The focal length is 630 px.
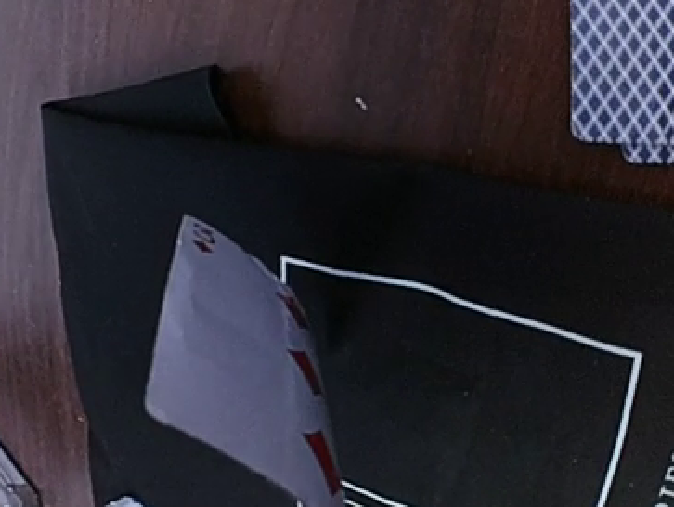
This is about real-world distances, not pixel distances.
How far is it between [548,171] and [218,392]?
0.291 feet

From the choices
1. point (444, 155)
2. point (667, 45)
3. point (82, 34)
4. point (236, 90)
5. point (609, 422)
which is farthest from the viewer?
point (82, 34)

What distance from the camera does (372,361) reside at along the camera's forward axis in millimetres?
168

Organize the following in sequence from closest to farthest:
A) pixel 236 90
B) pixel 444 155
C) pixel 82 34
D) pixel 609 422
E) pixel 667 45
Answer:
pixel 667 45 → pixel 609 422 → pixel 444 155 → pixel 236 90 → pixel 82 34

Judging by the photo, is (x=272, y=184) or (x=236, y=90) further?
(x=236, y=90)

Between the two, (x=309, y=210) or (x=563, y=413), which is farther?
(x=309, y=210)

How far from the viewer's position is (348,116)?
17.0cm

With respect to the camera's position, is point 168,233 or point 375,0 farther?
point 168,233

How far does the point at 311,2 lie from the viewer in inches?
6.69

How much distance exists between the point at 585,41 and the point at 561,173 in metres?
0.031

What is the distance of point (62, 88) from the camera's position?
26.9cm

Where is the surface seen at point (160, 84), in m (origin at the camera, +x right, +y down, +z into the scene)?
(-0.059, -0.056, 0.199)

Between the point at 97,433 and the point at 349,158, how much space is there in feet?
0.707

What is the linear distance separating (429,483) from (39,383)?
274 millimetres

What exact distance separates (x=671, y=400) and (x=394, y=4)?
4.60 inches

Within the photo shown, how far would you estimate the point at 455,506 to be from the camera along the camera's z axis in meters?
0.163

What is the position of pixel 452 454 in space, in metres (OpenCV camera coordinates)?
(0.030, 0.053, 0.160)

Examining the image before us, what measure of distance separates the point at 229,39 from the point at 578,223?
0.414ft

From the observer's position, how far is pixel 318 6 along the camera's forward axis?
16.9 cm

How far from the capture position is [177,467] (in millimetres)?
249

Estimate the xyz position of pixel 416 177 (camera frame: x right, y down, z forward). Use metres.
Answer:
(0.019, -0.018, 0.146)

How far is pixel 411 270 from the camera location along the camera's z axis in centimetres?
15.3

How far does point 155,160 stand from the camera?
199 millimetres
